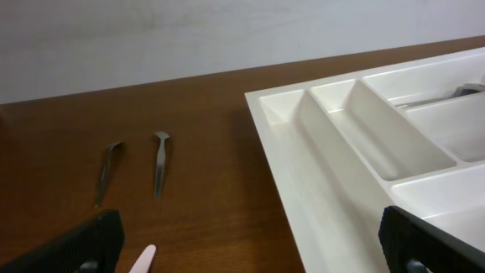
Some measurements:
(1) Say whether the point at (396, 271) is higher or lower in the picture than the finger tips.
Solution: lower
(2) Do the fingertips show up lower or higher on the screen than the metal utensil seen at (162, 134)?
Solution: lower
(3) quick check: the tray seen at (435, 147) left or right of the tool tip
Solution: right
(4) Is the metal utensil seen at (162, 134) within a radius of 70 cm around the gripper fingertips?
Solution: yes
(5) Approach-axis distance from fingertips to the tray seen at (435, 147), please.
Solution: roughly 17.2 cm
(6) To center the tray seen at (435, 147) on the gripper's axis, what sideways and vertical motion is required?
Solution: 18.9 cm right and 7.1 cm down
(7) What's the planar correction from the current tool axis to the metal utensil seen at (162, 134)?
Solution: 14.4 cm left and 12.9 cm down
